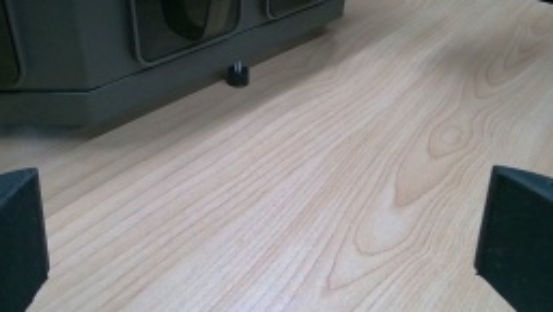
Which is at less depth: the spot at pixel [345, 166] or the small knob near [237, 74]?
the spot at pixel [345, 166]
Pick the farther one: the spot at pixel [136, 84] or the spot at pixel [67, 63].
the spot at pixel [136, 84]
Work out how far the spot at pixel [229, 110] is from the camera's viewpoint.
about 0.309 m
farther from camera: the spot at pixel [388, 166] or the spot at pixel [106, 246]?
the spot at pixel [388, 166]
